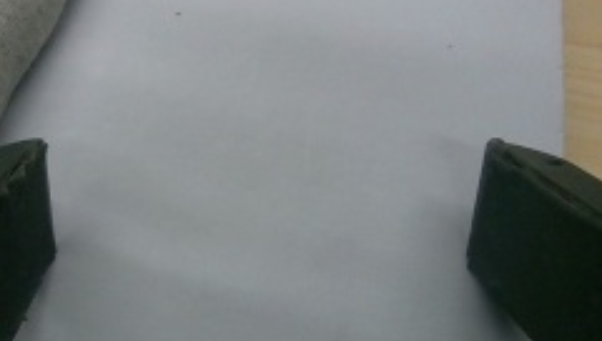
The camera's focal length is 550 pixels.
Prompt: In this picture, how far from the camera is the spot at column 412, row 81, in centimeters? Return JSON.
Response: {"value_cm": 14.5}

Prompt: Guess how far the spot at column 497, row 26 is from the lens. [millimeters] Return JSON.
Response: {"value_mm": 156}

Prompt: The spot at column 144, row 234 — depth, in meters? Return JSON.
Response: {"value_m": 0.118}

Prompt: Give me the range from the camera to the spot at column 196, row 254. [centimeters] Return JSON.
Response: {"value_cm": 11.9}

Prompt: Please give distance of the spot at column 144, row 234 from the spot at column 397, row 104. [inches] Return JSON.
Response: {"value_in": 2.8}

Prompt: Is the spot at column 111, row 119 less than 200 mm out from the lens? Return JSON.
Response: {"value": true}

